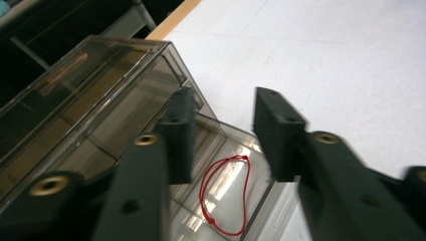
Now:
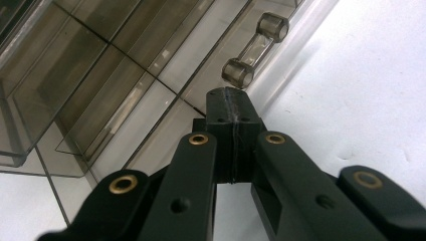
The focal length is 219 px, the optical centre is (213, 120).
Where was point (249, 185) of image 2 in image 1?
on the gripper
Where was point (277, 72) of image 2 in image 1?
out of view
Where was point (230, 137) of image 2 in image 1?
moved
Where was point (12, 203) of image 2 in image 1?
out of view
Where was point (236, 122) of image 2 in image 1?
moved
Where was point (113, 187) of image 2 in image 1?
on the gripper
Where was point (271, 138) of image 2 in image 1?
on the gripper
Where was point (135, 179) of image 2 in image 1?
on the gripper
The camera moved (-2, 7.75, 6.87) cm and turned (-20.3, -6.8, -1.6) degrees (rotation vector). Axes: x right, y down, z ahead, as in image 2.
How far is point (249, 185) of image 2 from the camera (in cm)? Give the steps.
Match in image 1: it moves with the camera, so can't triangulate
Estimated depth ≈ 9.5 cm
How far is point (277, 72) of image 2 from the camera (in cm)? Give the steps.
Match in image 1: out of view, so can't triangulate
Estimated depth ≈ 10.7 cm
